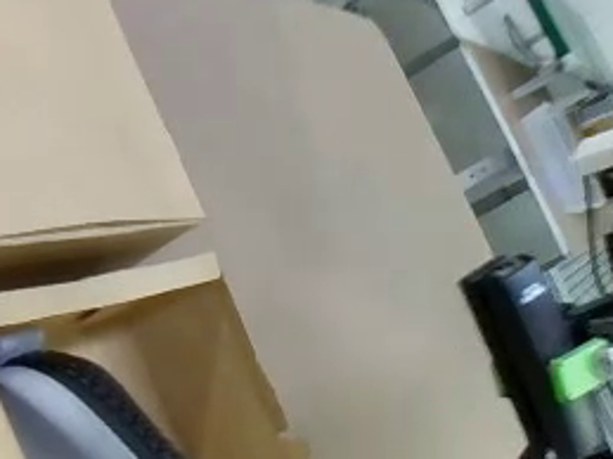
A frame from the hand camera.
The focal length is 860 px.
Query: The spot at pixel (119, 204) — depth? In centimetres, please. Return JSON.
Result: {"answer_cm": 43.1}
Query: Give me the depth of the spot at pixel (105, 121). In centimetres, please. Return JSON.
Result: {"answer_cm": 45.2}
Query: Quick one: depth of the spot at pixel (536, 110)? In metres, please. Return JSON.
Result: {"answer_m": 2.365}
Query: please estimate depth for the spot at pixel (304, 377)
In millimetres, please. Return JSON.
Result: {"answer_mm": 656}
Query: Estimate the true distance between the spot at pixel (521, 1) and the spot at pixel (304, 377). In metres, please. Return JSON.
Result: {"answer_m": 2.003}
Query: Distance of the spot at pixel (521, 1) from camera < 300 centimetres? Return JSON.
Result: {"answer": true}
